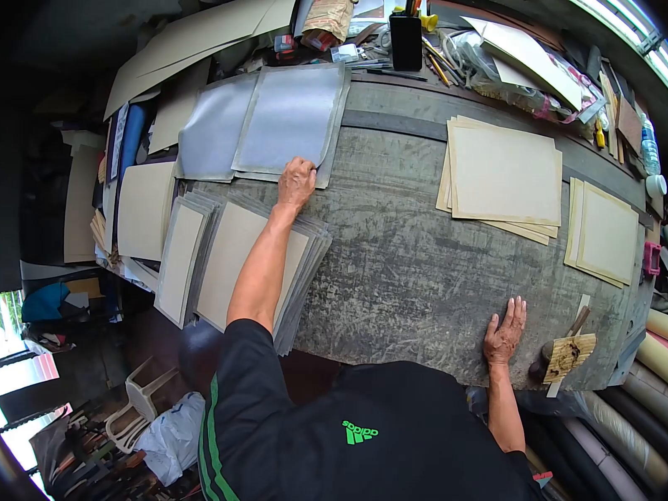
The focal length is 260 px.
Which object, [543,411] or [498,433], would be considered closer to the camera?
[498,433]

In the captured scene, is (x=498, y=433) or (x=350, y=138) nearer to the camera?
(x=498, y=433)

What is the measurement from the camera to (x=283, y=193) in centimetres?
49.8

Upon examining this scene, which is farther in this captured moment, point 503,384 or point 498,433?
point 503,384

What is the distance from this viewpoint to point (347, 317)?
0.58m

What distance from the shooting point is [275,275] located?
1.378ft

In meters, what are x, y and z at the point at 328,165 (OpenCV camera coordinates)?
(-0.013, -0.198, 0.574)

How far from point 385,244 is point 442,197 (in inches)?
6.65

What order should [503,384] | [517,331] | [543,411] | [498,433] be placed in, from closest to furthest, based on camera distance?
[498,433] → [503,384] → [517,331] → [543,411]

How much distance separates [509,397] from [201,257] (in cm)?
79.5

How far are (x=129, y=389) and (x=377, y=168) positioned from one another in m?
2.23

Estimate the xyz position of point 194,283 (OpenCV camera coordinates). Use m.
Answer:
(-0.369, 0.084, 0.603)

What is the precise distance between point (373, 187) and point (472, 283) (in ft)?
1.02

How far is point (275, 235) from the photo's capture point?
1.462 feet

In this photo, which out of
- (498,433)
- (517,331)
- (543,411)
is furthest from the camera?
(543,411)

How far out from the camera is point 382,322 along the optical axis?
22.23 inches

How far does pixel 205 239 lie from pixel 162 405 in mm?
1895

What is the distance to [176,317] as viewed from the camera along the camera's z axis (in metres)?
0.60

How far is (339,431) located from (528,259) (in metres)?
0.55

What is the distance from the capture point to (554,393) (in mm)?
435

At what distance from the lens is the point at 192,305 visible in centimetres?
61.3

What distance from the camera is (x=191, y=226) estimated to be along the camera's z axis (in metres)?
0.56

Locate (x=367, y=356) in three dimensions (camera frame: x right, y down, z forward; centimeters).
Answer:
(7.9, 25.4, 57.4)
